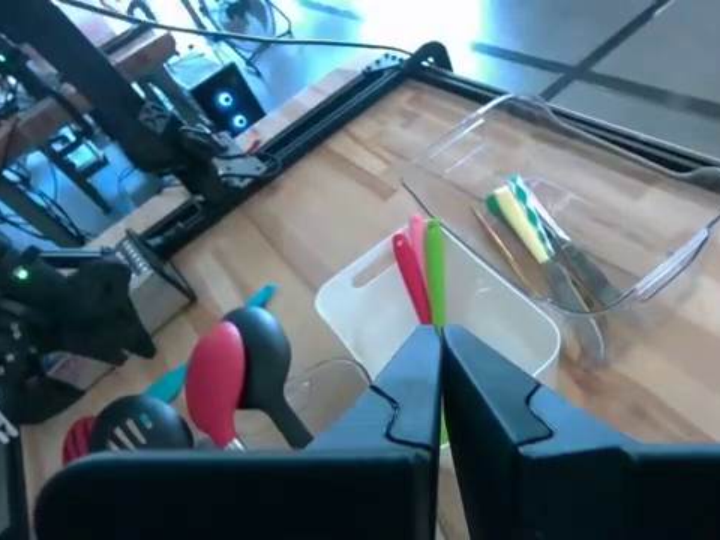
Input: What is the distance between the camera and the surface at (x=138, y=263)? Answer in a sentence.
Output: It's about 626 millimetres away.
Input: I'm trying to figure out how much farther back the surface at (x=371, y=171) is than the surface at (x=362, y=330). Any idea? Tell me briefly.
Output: Just about 189 millimetres.
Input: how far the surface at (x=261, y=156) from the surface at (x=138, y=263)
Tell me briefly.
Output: About 253 millimetres.
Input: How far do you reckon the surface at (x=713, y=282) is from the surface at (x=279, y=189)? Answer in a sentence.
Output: That's roughly 565 millimetres.
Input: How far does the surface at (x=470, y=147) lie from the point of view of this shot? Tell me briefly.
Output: Roughly 636 millimetres.
